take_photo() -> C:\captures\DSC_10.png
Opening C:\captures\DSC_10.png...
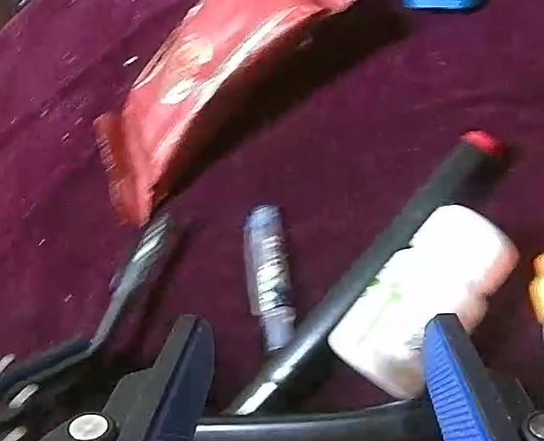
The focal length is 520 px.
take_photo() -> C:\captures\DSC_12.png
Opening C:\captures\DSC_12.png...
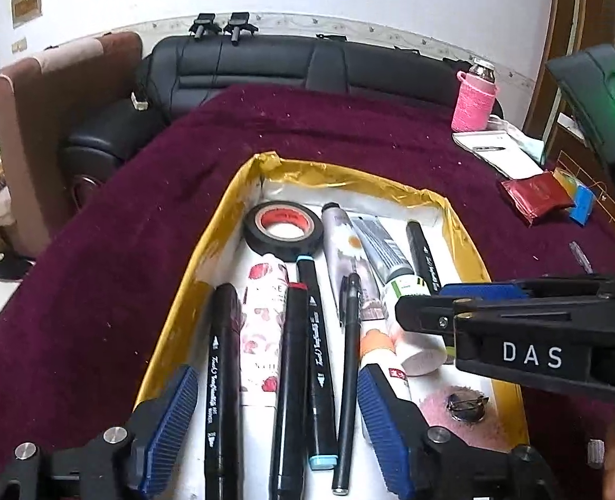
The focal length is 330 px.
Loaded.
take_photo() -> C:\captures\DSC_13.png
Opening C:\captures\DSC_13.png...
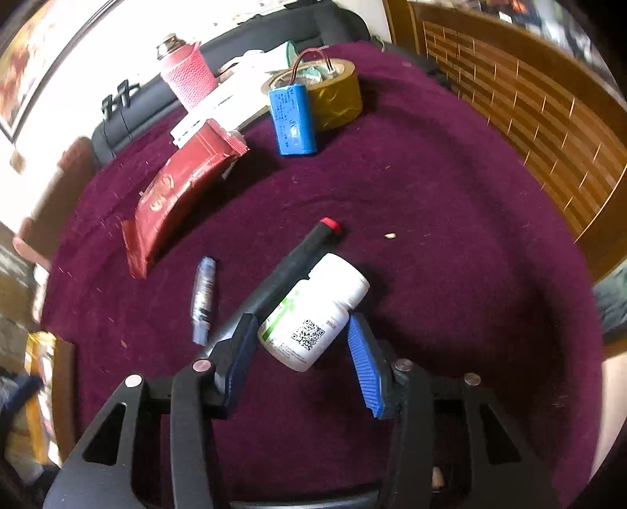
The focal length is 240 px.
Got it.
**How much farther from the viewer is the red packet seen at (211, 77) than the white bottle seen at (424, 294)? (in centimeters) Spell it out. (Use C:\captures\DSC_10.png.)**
ten centimetres

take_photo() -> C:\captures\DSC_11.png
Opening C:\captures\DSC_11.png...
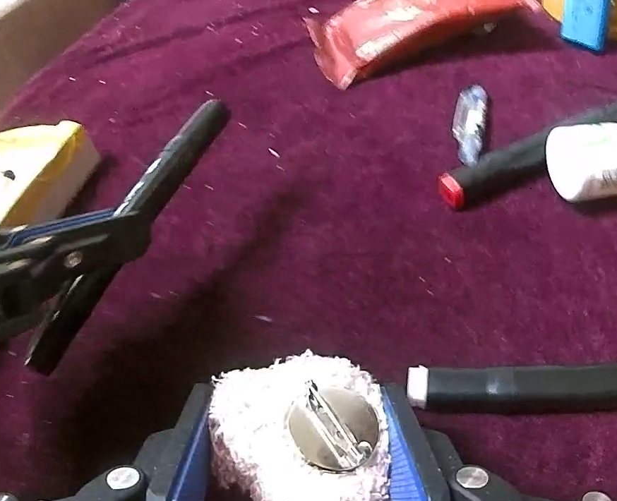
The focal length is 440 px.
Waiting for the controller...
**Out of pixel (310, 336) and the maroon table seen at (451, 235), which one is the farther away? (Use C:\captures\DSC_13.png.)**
the maroon table seen at (451, 235)

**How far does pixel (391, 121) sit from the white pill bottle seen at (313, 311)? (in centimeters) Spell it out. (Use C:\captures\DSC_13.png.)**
twenty centimetres

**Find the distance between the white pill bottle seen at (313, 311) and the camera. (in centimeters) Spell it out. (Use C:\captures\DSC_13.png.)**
eleven centimetres

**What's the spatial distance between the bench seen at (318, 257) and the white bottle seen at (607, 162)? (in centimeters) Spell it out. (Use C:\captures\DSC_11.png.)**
fourteen centimetres

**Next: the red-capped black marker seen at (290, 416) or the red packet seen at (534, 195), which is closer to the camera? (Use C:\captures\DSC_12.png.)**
the red-capped black marker

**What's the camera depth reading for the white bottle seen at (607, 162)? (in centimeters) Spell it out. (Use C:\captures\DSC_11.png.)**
sixteen centimetres

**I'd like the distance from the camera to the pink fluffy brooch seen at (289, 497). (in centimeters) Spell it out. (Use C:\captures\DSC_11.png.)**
nine centimetres

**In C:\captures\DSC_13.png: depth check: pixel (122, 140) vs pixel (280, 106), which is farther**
pixel (122, 140)

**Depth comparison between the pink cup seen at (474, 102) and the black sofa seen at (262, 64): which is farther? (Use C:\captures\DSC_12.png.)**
the black sofa

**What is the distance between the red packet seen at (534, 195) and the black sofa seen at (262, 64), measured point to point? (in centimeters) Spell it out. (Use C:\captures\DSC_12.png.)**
one hundred thirty-two centimetres

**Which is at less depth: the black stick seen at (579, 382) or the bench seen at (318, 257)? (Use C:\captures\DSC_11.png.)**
the black stick

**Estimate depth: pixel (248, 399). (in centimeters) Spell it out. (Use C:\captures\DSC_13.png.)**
thirteen centimetres

